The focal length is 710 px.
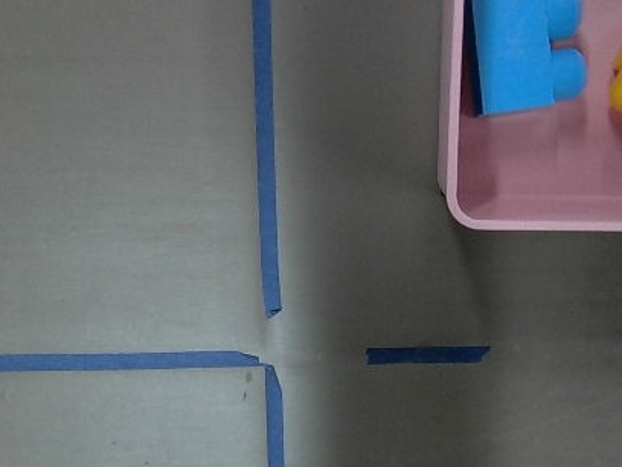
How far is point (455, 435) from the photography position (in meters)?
0.420

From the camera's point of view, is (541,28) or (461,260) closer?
(541,28)

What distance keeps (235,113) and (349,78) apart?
6.7cm

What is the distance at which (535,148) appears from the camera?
39.9 cm

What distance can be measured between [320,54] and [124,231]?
0.150m

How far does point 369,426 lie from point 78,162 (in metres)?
0.228

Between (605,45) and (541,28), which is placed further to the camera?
(605,45)

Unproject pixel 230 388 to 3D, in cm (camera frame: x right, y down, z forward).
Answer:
(-4.8, 9.3, 42.4)

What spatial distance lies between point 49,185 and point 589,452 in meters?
0.358

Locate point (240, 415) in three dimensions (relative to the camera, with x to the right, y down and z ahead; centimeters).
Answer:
(-4.3, 11.0, 42.6)

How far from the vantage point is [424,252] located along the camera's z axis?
0.410 metres

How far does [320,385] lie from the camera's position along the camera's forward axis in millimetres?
421

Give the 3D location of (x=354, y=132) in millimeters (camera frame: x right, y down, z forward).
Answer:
(25, -57, 405)

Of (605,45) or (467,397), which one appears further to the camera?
(467,397)

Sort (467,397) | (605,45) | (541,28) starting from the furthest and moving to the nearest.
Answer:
1. (467,397)
2. (605,45)
3. (541,28)

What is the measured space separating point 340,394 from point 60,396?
16.6 cm

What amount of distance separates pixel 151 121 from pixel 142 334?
123mm

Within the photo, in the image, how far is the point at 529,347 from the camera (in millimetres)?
413

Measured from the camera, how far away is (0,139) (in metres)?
0.416

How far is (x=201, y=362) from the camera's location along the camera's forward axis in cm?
42.4

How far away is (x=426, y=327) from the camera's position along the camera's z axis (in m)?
0.415

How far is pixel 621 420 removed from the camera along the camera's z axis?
1.361 ft

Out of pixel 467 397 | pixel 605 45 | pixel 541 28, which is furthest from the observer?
pixel 467 397
